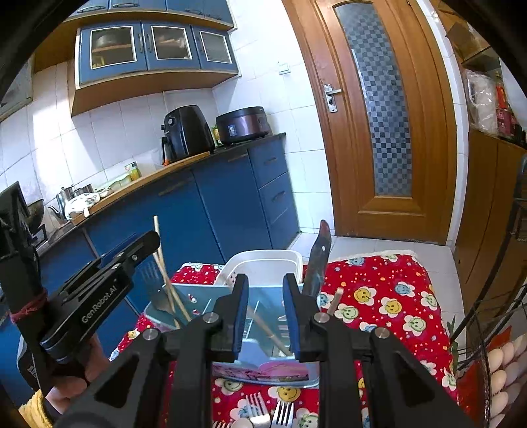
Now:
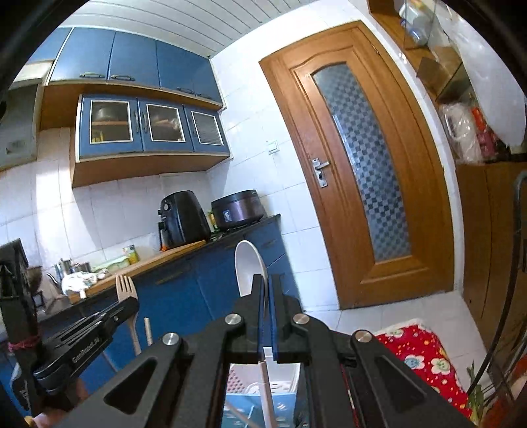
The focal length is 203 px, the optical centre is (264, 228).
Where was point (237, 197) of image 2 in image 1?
[244, 113]
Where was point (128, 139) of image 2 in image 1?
[132, 60]
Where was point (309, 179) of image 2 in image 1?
[319, 103]
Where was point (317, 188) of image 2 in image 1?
[325, 113]
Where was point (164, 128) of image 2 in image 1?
[170, 47]
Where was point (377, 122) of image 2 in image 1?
[397, 64]
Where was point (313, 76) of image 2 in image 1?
[335, 8]
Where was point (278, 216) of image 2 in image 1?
[283, 134]
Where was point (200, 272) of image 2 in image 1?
[202, 183]
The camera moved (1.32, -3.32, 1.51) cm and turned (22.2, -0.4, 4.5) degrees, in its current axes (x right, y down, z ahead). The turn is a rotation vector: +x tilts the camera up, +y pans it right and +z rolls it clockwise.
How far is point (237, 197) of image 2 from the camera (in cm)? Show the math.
Same point in image 1: (244, 113)
Lens distortion: too large to triangulate
Estimated depth ≈ 118.8 cm
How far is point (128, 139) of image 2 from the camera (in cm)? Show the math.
Same point in image 1: (132, 60)
Lens distortion: too large to triangulate
Estimated depth ≈ 77.5 cm
